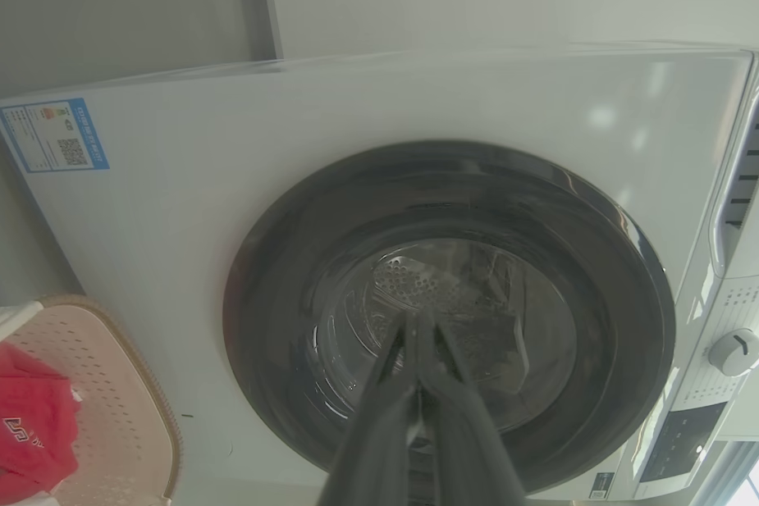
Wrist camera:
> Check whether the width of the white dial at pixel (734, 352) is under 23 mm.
nope
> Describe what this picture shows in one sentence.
A gripper points at the round dark door of a white front-loading washing machine, seen sideways, with a pink basket holding red fabric at the lower left.
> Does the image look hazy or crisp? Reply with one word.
Hazy
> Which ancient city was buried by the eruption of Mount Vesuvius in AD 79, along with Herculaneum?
Pompeii was buried by that eruption.
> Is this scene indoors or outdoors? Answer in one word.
Indoors
